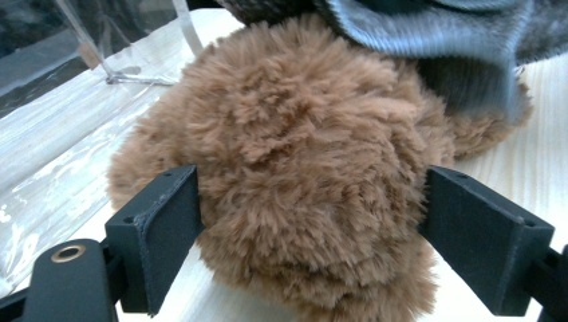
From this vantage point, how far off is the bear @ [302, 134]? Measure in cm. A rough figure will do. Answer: 8 cm
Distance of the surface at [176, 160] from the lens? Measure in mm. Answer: 99 mm
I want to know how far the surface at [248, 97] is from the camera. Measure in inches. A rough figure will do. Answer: 4 in
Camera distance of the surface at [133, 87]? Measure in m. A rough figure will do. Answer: 0.36 m
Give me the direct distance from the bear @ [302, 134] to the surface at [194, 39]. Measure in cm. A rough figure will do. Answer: 22 cm
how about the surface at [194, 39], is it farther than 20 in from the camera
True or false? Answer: false
